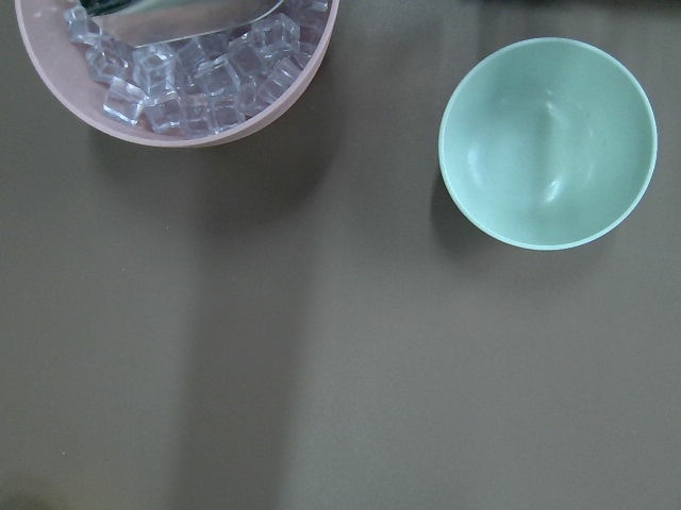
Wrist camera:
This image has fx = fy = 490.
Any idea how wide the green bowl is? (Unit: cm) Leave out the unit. 13.7
